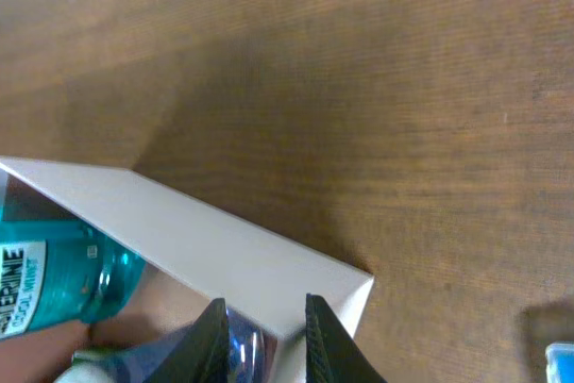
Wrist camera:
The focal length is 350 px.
In gripper-forward terms, how far away is the teal bottle from the tips? [mm]
Counting only the direction the gripper points, the teal bottle is ahead of the jaw tips by 65 mm.

gripper to the teal bottle: go left or go right?
To bring the tool in line with the teal bottle, nudge it left.

